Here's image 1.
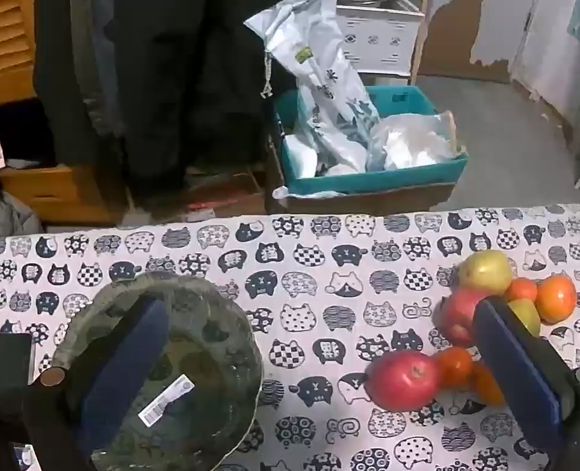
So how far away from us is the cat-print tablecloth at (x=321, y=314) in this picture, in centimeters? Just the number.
42.3
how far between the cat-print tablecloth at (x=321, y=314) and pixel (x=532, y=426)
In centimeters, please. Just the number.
35.8
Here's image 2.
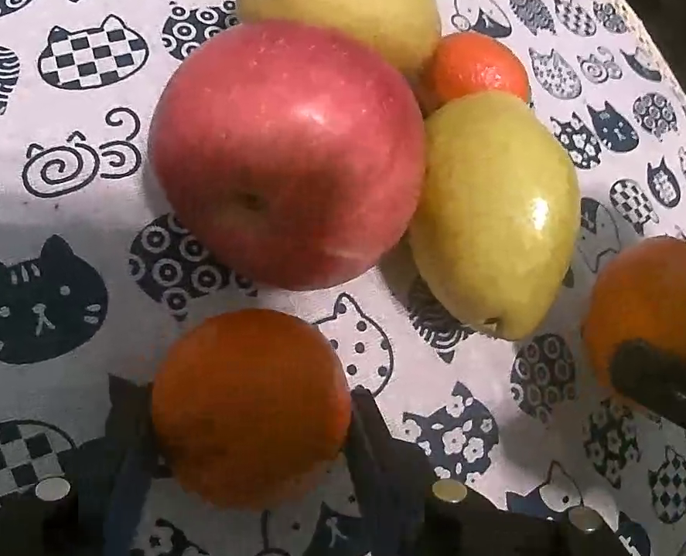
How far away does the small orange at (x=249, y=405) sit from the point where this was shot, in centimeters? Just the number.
9.2
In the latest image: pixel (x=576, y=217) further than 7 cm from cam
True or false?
true
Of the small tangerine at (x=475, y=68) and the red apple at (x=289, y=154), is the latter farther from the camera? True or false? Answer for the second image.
false
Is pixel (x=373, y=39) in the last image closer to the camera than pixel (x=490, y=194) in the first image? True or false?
true
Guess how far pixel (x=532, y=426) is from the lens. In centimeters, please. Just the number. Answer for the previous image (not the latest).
6.9
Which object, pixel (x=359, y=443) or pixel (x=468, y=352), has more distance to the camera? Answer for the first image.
pixel (x=468, y=352)
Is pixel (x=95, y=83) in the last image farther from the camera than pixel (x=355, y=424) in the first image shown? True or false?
false
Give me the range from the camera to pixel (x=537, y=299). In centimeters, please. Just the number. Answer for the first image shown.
41.4
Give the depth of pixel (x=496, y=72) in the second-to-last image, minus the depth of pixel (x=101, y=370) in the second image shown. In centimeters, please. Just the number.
151.4
